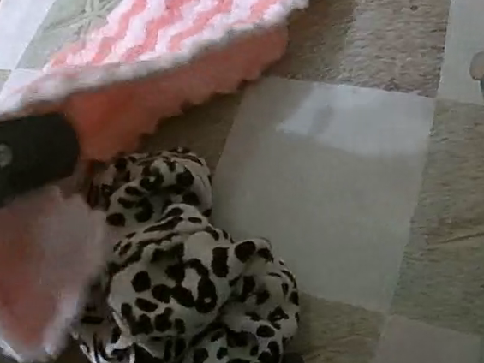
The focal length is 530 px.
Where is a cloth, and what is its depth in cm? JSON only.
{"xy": [185, 294], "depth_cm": 11.5}
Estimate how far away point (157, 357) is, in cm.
11.6
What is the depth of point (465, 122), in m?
0.137
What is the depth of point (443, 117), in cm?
14.0
